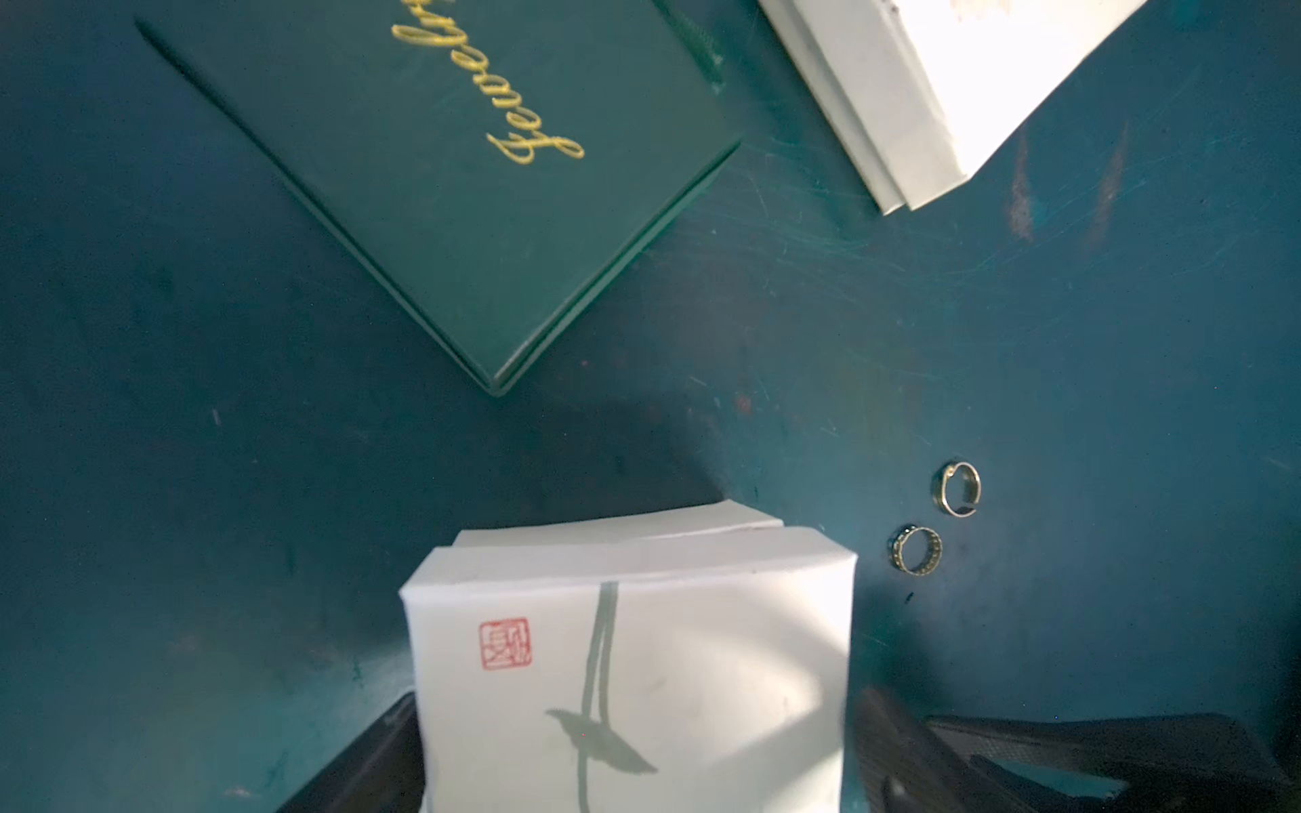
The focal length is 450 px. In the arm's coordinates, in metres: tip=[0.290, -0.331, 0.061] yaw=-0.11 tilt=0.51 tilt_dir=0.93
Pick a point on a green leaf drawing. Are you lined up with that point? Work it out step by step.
Green leaf drawing: pixel (593, 738)
Spot straight below the gripper: (645, 686)
Error right in the picture ≈ -0.013 m
Error up in the picture ≈ 0.000 m
Picture right, in the arm's axes = (cos(yaw), sin(yaw)) = (cos(-0.11), sin(-0.11)) = (0.994, -0.110)
Picture up, in the arm's axes = (-sin(yaw), cos(yaw)) = (0.110, 0.994)
Move = error right × picture right + error up × picture up = -0.013 × (0.994, -0.110) + 0.000 × (0.110, 0.994) = (-0.013, 0.001) m
Target = tip + move = (0.290, -0.331) + (-0.013, 0.001) = (0.277, -0.330) m
Length of the move = √((-0.013)² + 0.001²) = 0.013 m
Lined up (within 0.02 m)? 0.013 < 0.02, so yes
